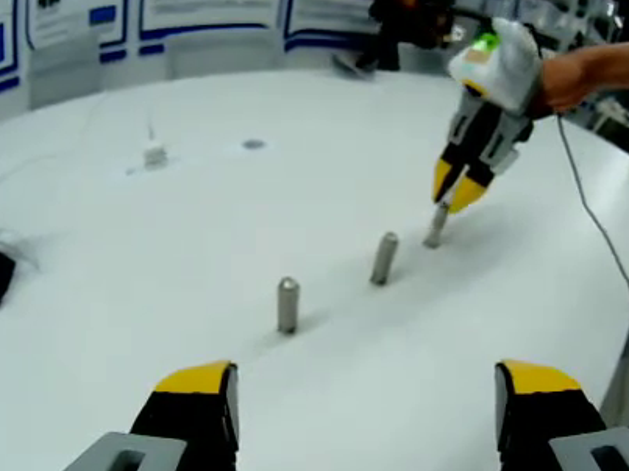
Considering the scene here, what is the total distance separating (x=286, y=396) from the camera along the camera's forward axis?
22.2cm

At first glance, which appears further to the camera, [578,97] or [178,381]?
[578,97]

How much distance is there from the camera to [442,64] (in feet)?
4.811

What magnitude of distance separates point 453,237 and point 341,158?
0.762 ft

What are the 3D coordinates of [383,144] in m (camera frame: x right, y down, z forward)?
(0.127, -0.171, 0.595)

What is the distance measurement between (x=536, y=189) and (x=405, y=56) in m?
1.116

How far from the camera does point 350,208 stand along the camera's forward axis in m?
0.417

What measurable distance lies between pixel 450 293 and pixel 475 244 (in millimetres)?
105

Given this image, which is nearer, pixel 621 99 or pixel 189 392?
pixel 189 392

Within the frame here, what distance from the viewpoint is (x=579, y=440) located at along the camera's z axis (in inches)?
1.89

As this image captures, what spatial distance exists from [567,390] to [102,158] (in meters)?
0.614

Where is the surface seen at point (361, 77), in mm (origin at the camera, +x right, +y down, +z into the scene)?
(159, -578, 1103)

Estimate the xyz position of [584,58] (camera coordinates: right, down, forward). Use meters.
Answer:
(0.270, -0.179, 0.216)

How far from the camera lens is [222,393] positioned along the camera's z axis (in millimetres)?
84

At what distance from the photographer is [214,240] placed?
34.6 cm

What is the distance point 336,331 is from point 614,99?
6034 mm

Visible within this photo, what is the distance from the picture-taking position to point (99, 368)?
0.212 metres

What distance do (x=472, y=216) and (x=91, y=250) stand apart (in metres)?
0.491

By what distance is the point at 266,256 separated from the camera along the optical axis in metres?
0.337

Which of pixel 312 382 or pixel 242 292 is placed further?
pixel 242 292

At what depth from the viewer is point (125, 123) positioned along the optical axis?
0.584 meters

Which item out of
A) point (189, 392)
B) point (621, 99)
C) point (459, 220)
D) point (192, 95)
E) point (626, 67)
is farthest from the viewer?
point (621, 99)

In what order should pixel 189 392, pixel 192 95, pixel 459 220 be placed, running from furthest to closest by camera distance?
pixel 192 95, pixel 459 220, pixel 189 392
